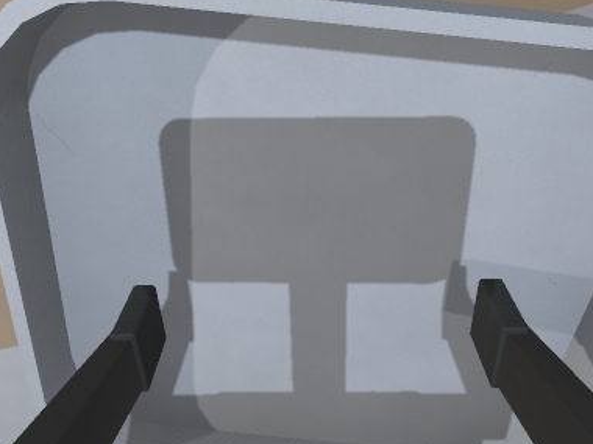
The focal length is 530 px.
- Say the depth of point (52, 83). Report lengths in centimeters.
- 14.9 cm
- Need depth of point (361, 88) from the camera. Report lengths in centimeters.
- 14.5 cm
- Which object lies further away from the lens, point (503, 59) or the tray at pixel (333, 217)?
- The tray at pixel (333, 217)
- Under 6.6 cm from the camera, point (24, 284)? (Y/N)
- N
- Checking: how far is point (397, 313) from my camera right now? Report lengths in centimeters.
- 18.1 cm
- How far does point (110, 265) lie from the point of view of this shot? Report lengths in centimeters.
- 17.7 cm
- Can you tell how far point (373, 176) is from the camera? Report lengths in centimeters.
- 15.7 cm
